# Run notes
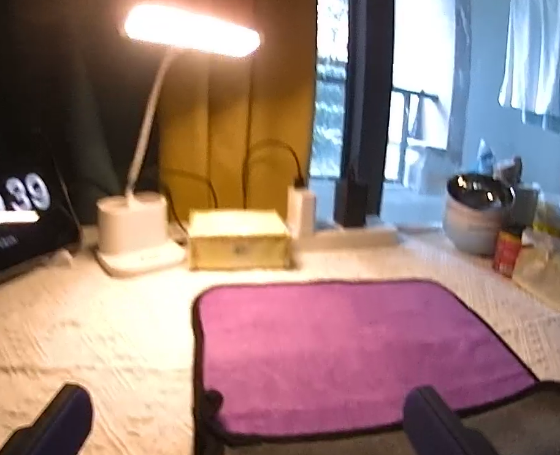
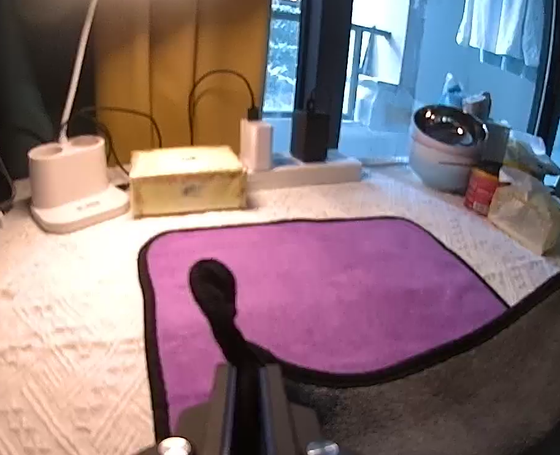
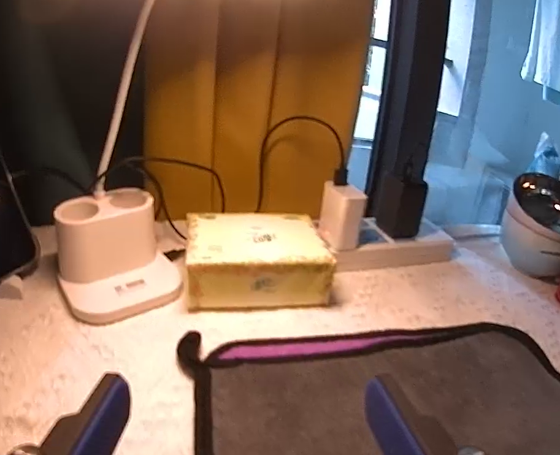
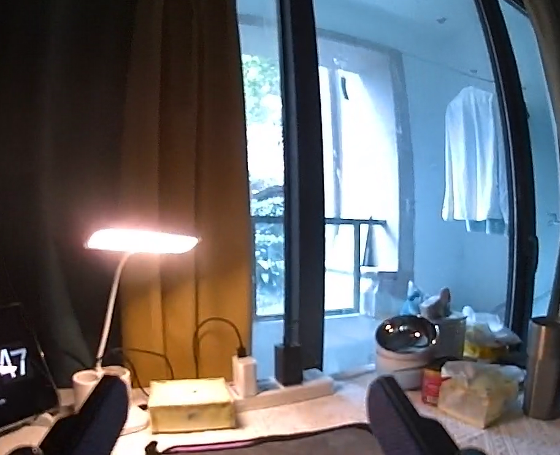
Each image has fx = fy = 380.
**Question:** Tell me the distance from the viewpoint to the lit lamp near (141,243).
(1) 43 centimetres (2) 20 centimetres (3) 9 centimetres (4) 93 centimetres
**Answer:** 1

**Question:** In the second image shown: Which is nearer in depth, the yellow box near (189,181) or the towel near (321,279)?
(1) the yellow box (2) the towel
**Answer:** 2

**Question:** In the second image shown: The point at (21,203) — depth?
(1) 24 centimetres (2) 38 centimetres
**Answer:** 2

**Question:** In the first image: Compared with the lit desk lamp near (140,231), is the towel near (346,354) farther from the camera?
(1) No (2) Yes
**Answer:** 1

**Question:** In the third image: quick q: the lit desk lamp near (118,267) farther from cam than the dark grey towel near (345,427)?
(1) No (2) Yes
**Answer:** 2

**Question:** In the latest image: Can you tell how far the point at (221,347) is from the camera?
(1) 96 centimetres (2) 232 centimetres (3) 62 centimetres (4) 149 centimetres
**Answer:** 3

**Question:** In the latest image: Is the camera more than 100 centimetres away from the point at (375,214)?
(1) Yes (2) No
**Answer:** 1

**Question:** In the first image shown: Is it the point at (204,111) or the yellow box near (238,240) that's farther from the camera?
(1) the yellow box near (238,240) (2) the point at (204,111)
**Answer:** 2

